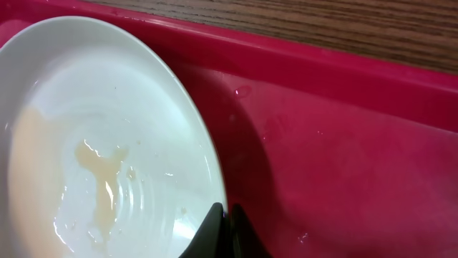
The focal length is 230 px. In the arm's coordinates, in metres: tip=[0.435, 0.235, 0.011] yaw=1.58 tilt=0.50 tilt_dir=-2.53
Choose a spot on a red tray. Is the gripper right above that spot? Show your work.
Red tray: pixel (344, 142)
Going straight down, the gripper lands at: (236, 201)
Offset right in the picture: about 0.045 m
Offset up in the picture: about 0.029 m
Picture right, in the arm's axes = (cos(yaw), sin(yaw)) = (cos(1.58), sin(1.58)) = (-0.009, 1.000)
Picture up, in the arm's axes = (-sin(yaw), cos(yaw)) = (-1.000, -0.009)
Move = offset right * picture right + offset up * picture up = 0.045 * (-0.009, 1.000) + 0.029 * (-1.000, -0.009) = (-0.029, 0.045) m
Goal = tip + move = (0.435, 0.235) + (-0.029, 0.045) = (0.406, 0.280) m
Distance to move = sqrt((-0.029)^2 + 0.045^2) = 0.054 m
Lined up (within 0.02 m)? 0.054 >= 0.02, so no
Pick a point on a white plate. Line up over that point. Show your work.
White plate: pixel (106, 129)
Going straight down, the gripper lands at: (236, 201)
Offset right in the picture: about -0.077 m
Offset up in the picture: about 0.033 m
Picture right, in the arm's axes = (cos(yaw), sin(yaw)) = (cos(1.58), sin(1.58)) = (-0.009, 1.000)
Picture up, in the arm's axes = (-sin(yaw), cos(yaw)) = (-1.000, -0.009)
Move = offset right * picture right + offset up * picture up = -0.077 * (-0.009, 1.000) + 0.033 * (-1.000, -0.009) = (-0.032, -0.077) m
Goal = tip + move = (0.435, 0.235) + (-0.032, -0.077) = (0.403, 0.158) m
Distance to move = sqrt((-0.032)^2 + (-0.077)^2) = 0.083 m
Already lined up (within 0.02 m)? 0.083 >= 0.02, so no
